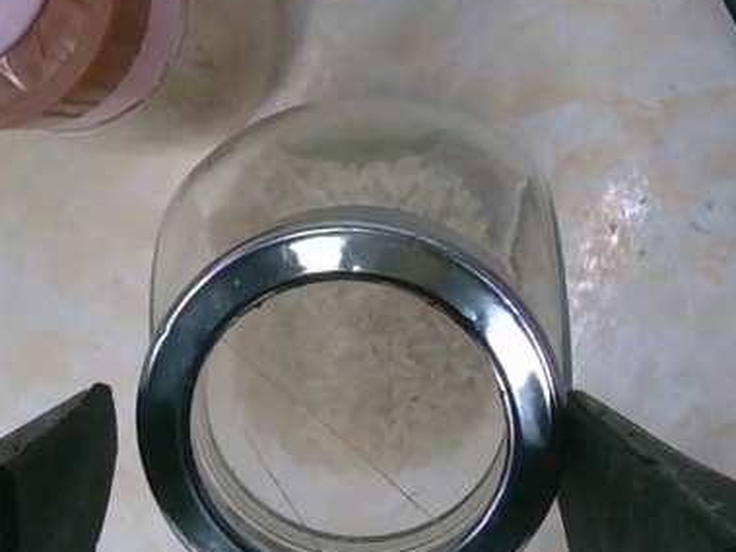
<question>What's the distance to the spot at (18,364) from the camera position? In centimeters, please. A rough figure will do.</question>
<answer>The spot at (18,364) sits about 24 centimeters away.</answer>
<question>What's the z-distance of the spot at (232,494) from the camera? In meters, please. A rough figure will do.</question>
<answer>That's 0.14 meters.</answer>
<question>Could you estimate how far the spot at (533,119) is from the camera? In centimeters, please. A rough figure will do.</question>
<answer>Around 22 centimeters.</answer>
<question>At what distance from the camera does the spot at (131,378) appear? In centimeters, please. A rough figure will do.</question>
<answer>Somewhere near 24 centimeters.</answer>
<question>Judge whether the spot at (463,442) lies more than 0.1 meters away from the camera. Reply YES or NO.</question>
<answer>YES</answer>
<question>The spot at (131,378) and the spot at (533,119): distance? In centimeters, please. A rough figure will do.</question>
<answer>Straight line: 13 centimeters.</answer>
